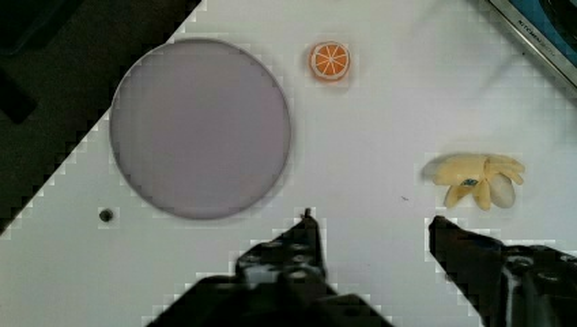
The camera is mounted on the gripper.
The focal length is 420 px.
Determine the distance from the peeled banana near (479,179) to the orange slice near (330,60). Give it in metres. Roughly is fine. roughly 0.24 metres
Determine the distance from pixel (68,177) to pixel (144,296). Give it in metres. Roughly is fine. roughly 0.18 metres
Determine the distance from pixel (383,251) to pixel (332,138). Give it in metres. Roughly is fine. roughly 0.16 metres
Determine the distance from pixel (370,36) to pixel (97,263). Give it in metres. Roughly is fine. roughly 0.45 metres
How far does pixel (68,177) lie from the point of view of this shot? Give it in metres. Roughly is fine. roughly 0.53 metres
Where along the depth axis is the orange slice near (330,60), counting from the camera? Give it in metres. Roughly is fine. roughly 0.54 metres
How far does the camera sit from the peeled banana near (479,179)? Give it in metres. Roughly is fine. roughly 0.54 metres
